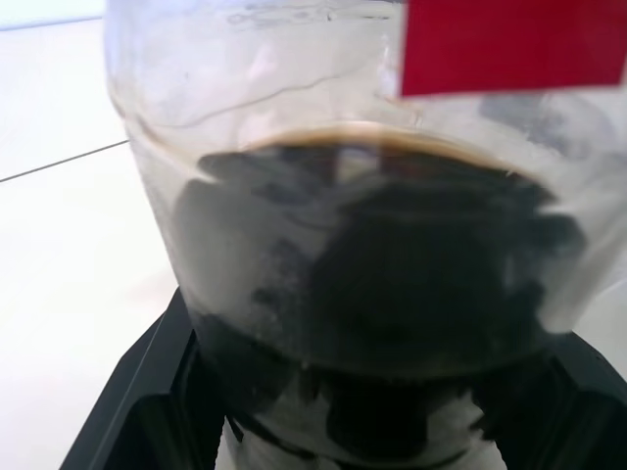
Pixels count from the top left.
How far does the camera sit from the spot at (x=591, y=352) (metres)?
0.086 m

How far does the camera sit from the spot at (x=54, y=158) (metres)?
0.207 m

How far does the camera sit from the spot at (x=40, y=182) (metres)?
0.191 m

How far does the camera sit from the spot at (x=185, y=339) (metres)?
0.069 m

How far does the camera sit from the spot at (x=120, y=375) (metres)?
0.063 m

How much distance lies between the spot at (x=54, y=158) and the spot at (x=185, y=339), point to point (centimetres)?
19.1 cm

